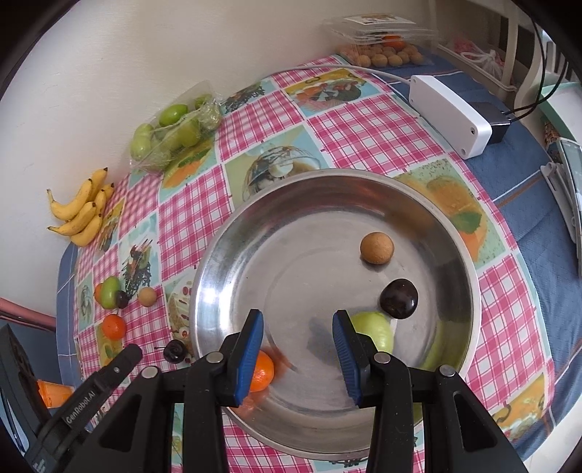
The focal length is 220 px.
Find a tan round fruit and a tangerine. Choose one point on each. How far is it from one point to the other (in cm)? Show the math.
Tan round fruit: pixel (377, 247), depth ≈ 16.3 cm
Tangerine: pixel (263, 371), depth ≈ 15.8 cm
Offset across the image ≈ 13.0 cm
Depth offset = 16.3 - 15.8 = 0.5 cm
Straight-line distance = sqrt(offset across the image^2 + depth offset^2) = sqrt(13.0^2 + 0.5^2) = 13.0 cm
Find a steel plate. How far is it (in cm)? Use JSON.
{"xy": [429, 204], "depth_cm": 14.6}
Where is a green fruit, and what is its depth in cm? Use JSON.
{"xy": [375, 329], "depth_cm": 13.6}
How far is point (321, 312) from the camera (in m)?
0.183
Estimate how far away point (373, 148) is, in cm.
21.2
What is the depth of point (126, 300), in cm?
26.1
